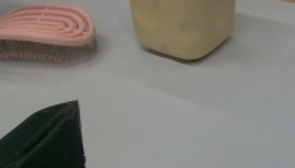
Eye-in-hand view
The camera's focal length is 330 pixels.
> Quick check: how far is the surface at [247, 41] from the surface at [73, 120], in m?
0.280 m.
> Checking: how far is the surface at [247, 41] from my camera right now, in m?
0.334 m.
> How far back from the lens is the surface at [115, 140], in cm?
23.9 cm.
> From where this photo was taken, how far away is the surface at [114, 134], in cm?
24.4 cm.
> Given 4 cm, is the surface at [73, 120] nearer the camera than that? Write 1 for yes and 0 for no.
0
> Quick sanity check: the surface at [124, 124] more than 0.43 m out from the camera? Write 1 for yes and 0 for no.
0
